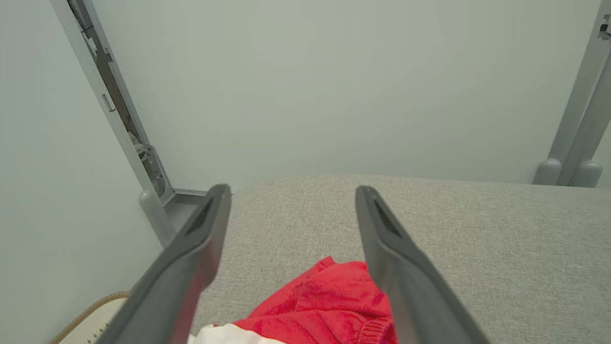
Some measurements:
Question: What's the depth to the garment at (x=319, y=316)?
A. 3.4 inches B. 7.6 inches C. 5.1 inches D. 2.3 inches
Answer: B

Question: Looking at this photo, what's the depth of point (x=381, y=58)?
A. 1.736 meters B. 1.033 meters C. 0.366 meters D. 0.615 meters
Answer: D

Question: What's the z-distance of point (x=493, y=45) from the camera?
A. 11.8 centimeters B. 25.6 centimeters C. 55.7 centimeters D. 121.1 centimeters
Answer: C

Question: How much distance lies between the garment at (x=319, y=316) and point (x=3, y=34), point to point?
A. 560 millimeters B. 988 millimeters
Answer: A

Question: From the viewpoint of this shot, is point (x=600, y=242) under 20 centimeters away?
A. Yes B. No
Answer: B

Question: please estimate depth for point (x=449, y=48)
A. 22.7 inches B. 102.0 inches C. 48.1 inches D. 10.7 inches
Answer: A

